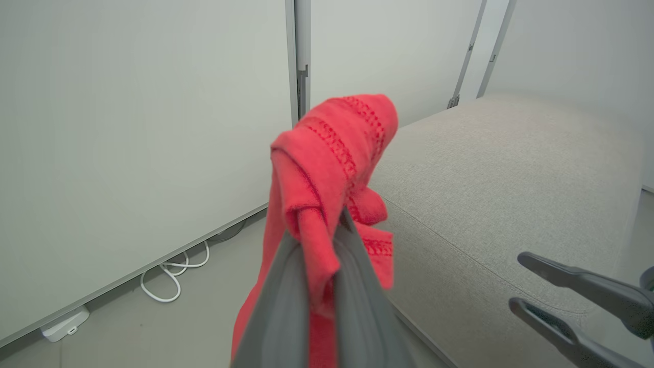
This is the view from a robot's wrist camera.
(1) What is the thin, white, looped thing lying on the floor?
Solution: A white cable
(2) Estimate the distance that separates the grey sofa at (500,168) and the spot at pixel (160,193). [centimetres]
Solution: 78.7 centimetres
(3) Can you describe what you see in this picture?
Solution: A gripper is holding a piece of red cloth in front of white panels and a large light grey upholstered piece, with a white cable on the grey floor and another dark gripper at the right.
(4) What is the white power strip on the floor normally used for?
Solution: It is used to plug in electrical devices and supply them with power.
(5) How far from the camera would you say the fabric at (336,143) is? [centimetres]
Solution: 7.5 centimetres
